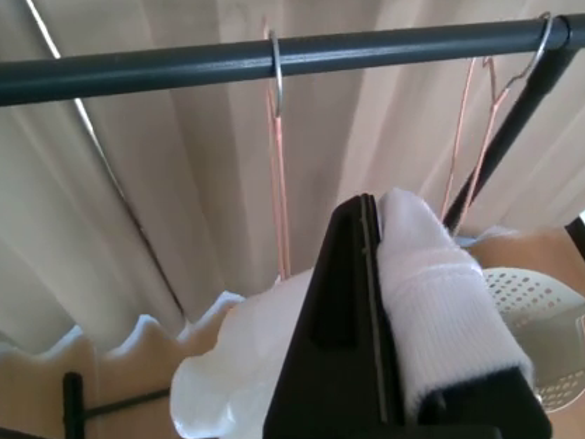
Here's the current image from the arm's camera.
Question: For this image, determine the depth of the spot at (584,431). Answer in m.
Answer: 1.192

Question: From the camera, how far is the spot at (157,79) in m?
Answer: 0.255

Question: depth of the spot at (420,98)
Answer in m.
Answer: 0.773

Question: What's the distance between the spot at (296,198) and the spot at (375,53) in m?
Answer: 0.694

Question: i need the depth for the spot at (543,232)
Answer in m.
Answer: 1.563

Question: Tell me which of the spot at (375,53) and the spot at (142,213) is more distant from the lens.
Answer: spot at (142,213)

Question: Estimate the camera's range to the spot at (296,198). Answer in m.
Answer: 0.964

